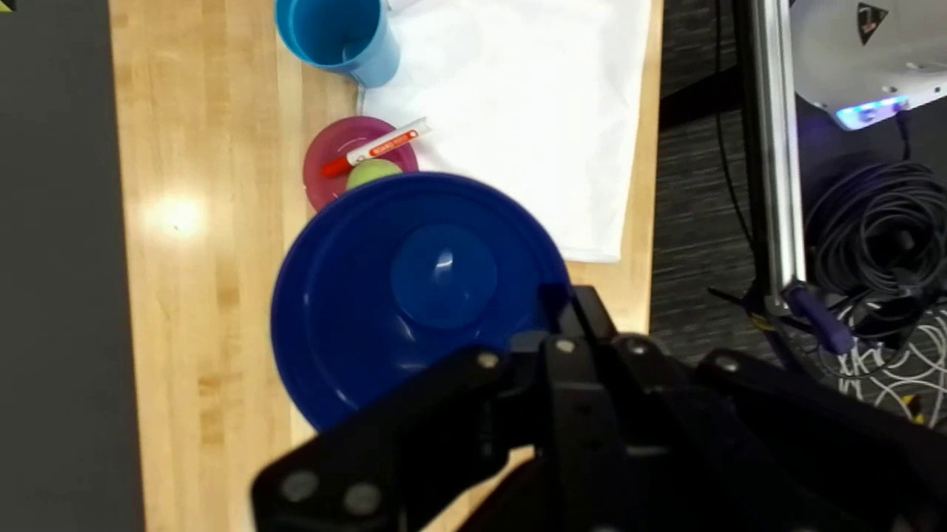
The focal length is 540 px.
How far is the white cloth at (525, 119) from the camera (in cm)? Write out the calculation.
Physical span ≈ 30.4 cm
Edges: (359, 100), (636, 133)
Apparent span = √((636 - 359)² + (133 - 100)²) = 279 px
Depth = focal length × physical span / apparent span = 540 × 30.4 / 279 = 58.8 cm
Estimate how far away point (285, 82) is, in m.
0.593
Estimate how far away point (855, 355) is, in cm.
67.4
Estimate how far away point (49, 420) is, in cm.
144.3
